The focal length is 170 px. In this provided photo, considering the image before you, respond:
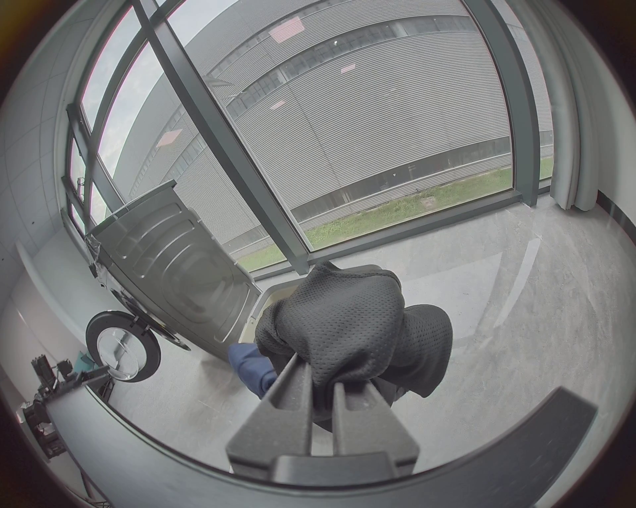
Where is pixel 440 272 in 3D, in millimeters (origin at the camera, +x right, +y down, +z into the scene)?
(528, 80, 645)

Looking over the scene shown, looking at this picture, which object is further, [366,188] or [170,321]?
[366,188]

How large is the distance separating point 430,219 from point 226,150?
1.114m

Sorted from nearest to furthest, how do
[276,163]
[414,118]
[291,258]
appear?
1. [414,118]
2. [276,163]
3. [291,258]

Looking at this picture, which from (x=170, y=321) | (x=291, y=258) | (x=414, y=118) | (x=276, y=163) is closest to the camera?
(x=170, y=321)

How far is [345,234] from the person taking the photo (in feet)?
3.440

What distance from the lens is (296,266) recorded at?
1.066 meters

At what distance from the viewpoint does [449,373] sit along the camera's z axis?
1.201ft

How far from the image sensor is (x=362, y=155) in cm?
74.7

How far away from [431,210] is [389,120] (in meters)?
0.543

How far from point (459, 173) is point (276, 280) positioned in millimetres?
1312

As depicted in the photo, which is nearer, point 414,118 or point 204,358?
point 414,118

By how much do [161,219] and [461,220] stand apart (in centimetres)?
140.3

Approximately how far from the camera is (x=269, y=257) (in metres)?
1.266

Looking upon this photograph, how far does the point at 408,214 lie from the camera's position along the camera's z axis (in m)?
0.905

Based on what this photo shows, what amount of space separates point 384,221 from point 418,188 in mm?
265

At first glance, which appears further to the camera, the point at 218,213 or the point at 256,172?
the point at 218,213

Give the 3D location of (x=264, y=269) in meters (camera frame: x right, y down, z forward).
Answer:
(-0.413, 0.117, 1.297)

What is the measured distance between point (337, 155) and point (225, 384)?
4.220ft

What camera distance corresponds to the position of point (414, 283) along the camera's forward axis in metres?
0.677

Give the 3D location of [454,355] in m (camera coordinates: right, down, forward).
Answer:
(0.427, 0.317, 0.399)

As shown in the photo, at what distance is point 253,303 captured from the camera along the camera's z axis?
2.563 ft

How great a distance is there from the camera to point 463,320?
1.496 feet
